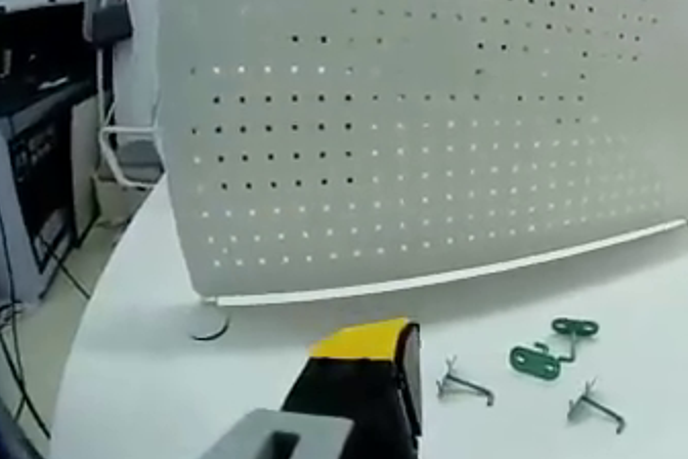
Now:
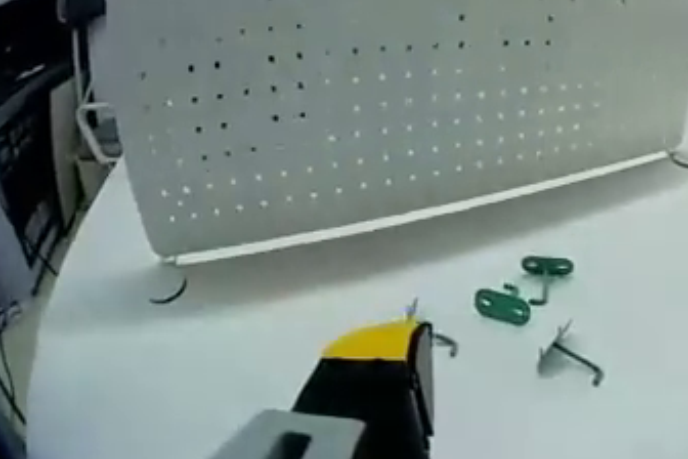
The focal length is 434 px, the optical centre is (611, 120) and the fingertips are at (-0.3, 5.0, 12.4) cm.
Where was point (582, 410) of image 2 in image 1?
out of view
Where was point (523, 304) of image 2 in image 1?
[553, 361]
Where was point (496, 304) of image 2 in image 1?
[529, 360]
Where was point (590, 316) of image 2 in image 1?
[614, 373]
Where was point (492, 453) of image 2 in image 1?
out of view
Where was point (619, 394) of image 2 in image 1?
[640, 444]
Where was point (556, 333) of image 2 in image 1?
[584, 388]
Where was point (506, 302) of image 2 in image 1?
[538, 359]
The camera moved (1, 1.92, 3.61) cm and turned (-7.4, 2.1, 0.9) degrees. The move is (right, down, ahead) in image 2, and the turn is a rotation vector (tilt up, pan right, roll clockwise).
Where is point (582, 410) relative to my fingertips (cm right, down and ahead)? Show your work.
Match in image 1: out of view, so can't triangulate
Estimated depth ≈ 22.8 cm
Right of the camera ≈ -1.8 cm
Down from the camera ≈ 18.2 cm
From the fingertips = (right, down, depth) - fingertips = (-1.8, 18.2, 22.8) - (-0.3, 5.0, 12.4) = (-1.5, 13.2, 10.4) cm
Between the fingers? no
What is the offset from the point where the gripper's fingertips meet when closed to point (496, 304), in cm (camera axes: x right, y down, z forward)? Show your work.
Match in image 1: (529, 360)
Lens distortion: noticeable, but triangulation still works here
Corrected for the turn = (529, 360) rotated by (7.4, -2.1, -0.9) degrees = (521, 294)
Parallax in x = 521 - 496 = 25 px
Pixels from centre = 521 - 611 = -90 px
Depth = (focal length · move right - pixels from centre · move ahead) / parallax = (434 · 1 - (-90) · 3.61) / 25 = (434 - (-324.9)) / 25 = 758.9 / 25 = 30.4 cm
Right of the camera ≈ -8.8 cm
Down from the camera ≈ 14.1 cm
From the fingertips = (right, down, depth) - fingertips = (-8.8, 14.1, 30.4) - (-0.3, 5.0, 12.4) = (-8.5, 9.1, 18.0) cm
Between the fingers? no
